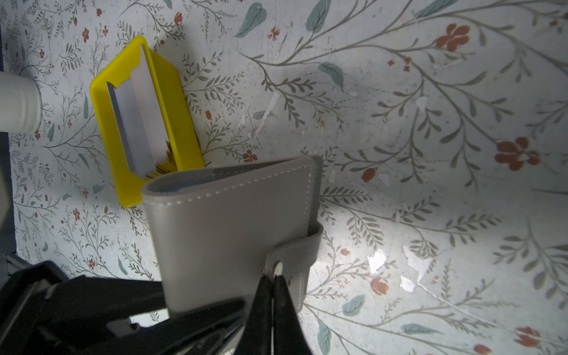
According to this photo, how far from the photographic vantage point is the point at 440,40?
0.13 meters

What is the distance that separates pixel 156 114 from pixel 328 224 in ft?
0.56

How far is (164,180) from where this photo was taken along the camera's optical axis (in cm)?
7.2

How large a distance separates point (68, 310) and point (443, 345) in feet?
0.72

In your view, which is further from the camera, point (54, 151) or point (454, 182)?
point (54, 151)

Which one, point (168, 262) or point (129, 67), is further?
point (129, 67)

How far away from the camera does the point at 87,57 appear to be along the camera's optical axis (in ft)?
0.91

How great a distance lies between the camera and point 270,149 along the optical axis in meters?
0.18

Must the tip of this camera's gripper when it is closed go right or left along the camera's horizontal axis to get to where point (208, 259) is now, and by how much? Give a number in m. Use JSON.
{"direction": "left", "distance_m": 0.025}

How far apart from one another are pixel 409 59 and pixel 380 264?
13.8cm

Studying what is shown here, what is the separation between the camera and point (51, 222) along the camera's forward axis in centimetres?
35.4

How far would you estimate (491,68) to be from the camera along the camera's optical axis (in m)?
0.12

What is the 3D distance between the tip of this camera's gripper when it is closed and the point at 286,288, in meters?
0.01

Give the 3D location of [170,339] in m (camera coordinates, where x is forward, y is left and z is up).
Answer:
(0.080, 0.042, -0.063)

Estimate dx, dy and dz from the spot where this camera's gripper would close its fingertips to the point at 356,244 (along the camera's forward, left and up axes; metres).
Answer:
(0.061, -0.065, -0.002)

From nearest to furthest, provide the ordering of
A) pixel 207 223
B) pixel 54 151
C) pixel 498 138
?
pixel 207 223, pixel 498 138, pixel 54 151

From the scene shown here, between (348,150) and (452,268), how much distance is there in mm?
101

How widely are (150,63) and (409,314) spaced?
0.28m

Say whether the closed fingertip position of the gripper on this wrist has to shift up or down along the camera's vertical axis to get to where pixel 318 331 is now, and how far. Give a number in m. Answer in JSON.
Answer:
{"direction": "down", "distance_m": 0.078}

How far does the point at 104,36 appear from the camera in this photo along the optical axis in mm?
259

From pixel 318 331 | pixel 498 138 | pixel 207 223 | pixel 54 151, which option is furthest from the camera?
pixel 54 151

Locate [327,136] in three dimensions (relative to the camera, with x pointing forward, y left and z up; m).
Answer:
(0.159, -0.042, 0.028)

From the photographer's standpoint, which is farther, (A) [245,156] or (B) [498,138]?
(A) [245,156]

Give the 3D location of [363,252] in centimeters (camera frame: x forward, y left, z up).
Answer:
(15.4, -6.9, -5.8)

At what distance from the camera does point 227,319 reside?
0.307ft

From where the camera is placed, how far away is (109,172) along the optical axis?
276mm

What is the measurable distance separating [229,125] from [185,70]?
7.8 centimetres
